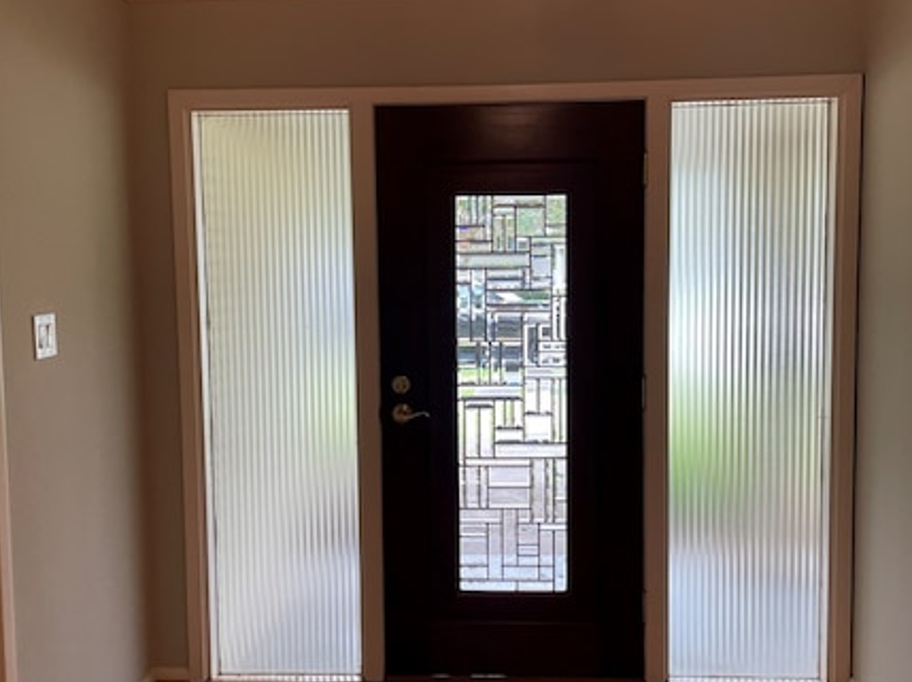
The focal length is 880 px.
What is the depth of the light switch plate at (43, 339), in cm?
235.5
